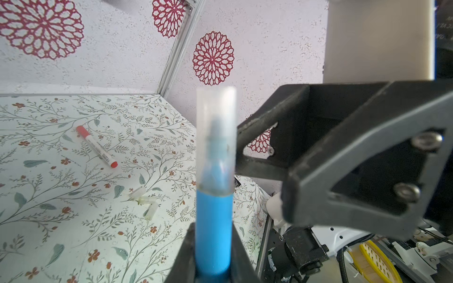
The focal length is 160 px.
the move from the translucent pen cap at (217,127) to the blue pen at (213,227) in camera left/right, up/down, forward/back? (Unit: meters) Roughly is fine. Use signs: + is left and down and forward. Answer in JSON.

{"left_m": 0.00, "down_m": 0.04, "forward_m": 0.01}

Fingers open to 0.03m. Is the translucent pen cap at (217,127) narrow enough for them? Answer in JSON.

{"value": true}

